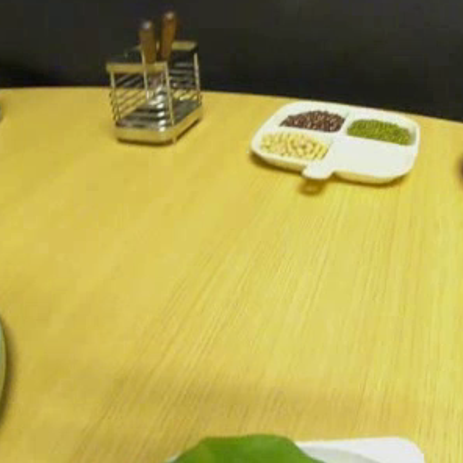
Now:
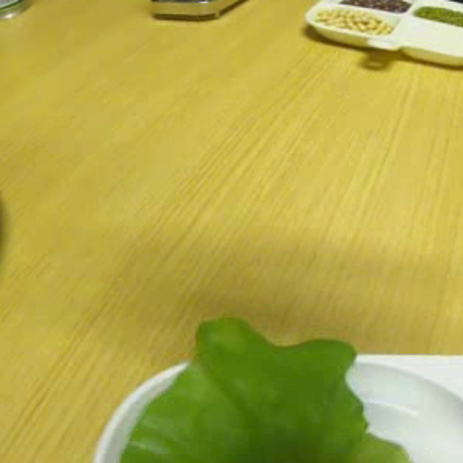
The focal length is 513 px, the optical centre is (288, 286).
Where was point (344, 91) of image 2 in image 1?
[286, 218]
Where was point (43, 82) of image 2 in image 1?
[25, 208]
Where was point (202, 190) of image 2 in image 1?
[173, 317]
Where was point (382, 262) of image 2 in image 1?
[317, 371]
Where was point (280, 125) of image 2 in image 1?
[232, 255]
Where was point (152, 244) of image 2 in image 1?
[138, 365]
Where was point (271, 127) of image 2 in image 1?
[225, 257]
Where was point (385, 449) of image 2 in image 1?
out of view
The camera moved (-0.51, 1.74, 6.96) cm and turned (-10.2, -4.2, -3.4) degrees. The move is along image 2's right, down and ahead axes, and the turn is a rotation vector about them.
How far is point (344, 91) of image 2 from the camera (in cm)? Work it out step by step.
In image 1: (286, 218)
Lens distortion: too large to triangulate
Depth by eye ≈ 33.0 cm
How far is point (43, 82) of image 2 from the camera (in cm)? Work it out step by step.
In image 1: (25, 208)
Lens distortion: too large to triangulate
Depth by eye ≈ 35.2 cm
